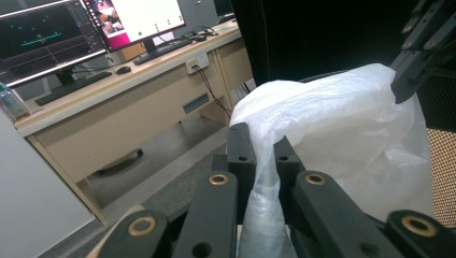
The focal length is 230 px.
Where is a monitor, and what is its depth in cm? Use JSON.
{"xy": [131, 20], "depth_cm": 157.3}
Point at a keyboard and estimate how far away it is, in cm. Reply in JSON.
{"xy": [60, 91], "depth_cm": 137.0}
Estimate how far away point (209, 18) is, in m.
4.692
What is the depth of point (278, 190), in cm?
8.5
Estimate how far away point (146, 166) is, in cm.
183.3
